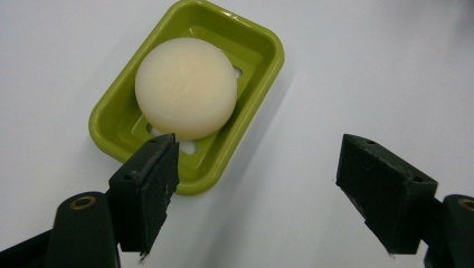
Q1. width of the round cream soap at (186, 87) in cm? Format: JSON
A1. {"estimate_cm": 6.6}

